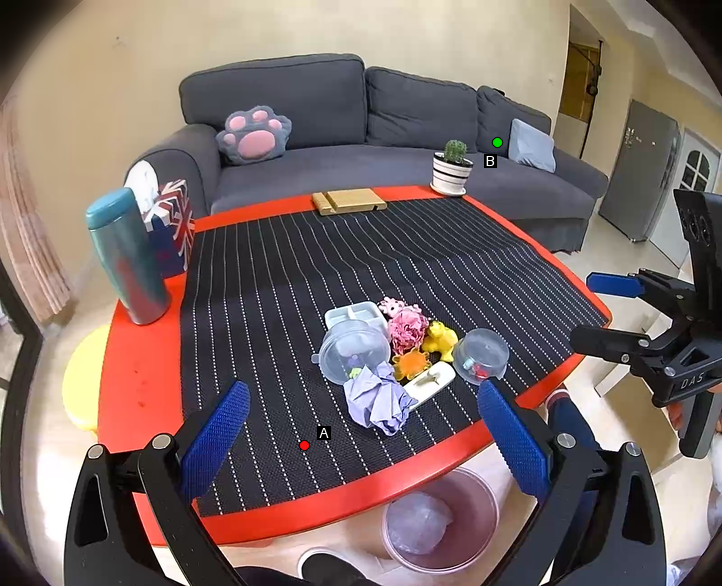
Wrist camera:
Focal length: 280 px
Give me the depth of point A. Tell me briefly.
Its depth is about 19.7 cm.
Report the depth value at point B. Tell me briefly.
The camera is 125.4 cm from point B.
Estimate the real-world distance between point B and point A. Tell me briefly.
approx 169.2 cm
